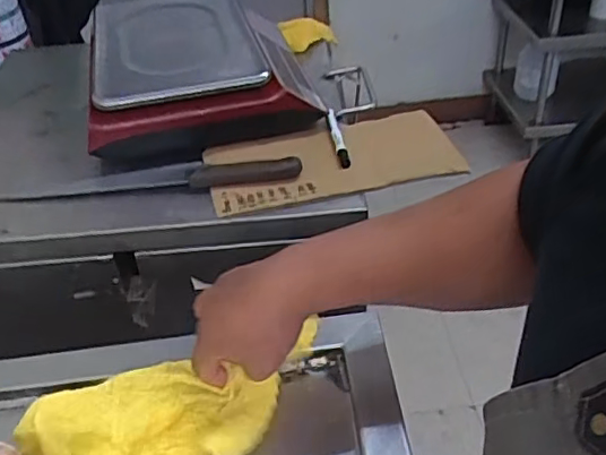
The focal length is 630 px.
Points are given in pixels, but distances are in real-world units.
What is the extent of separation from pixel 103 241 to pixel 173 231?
0.276ft

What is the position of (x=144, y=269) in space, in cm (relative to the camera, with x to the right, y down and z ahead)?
(-20.1, 5.4, 79.9)

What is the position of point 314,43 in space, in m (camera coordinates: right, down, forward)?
(0.023, -0.355, 1.222)

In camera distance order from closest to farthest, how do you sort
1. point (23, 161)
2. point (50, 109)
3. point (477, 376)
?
point (23, 161), point (50, 109), point (477, 376)

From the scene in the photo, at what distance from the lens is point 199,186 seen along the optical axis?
31.58 inches

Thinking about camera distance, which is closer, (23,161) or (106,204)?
(106,204)

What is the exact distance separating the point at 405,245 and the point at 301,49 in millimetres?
784

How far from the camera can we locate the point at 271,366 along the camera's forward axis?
0.524 meters

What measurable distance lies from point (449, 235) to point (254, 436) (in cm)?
24.3

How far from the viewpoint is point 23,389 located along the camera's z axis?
613mm

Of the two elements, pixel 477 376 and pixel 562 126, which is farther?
pixel 562 126

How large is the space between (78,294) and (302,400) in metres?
0.361

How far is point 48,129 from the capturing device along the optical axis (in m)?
0.929

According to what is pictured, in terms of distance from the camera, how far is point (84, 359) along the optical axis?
63.1cm

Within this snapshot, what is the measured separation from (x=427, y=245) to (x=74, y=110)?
699 millimetres

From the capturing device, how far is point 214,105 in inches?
33.07

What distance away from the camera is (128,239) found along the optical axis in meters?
0.759

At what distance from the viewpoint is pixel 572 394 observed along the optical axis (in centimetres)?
25.3

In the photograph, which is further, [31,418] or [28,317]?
[28,317]

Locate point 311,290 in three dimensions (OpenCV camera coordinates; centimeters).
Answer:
(0.7, 4.9, 49.4)

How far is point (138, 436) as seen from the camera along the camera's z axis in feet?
1.829

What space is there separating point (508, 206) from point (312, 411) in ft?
0.859

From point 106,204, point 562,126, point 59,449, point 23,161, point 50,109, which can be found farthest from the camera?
point 562,126
